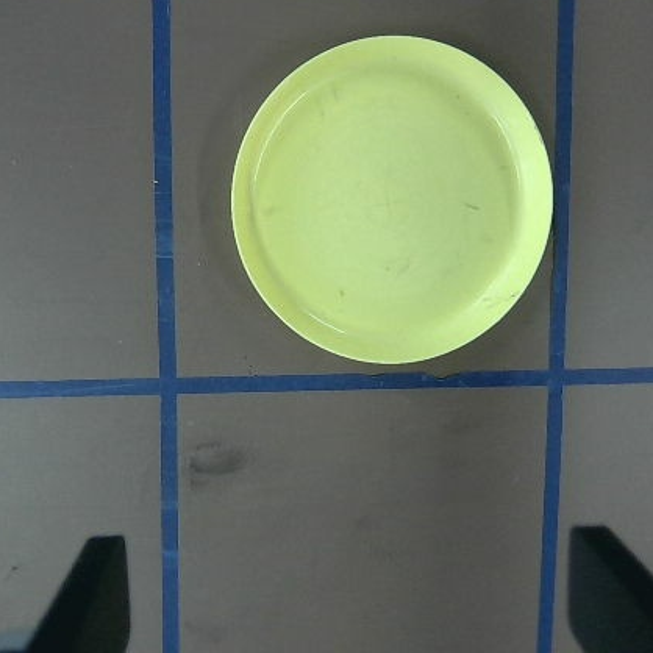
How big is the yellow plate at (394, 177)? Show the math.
Actual span ≈ 18.7 cm
Edges: (391, 36), (391, 361)
Apparent span = 361 - 36 = 325 px
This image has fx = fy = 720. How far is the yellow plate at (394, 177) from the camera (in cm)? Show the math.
Distance from the camera = focal length × actual span / apparent span = 720 × 18.7 / 325 = 41.4 cm
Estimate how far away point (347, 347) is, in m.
0.43
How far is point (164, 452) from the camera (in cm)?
43.5
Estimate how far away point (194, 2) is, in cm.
41.1
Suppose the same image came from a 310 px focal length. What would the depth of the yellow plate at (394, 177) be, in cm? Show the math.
Distance from the camera = focal length × actual span / apparent span = 310 × 18.7 / 325 = 17.8 cm
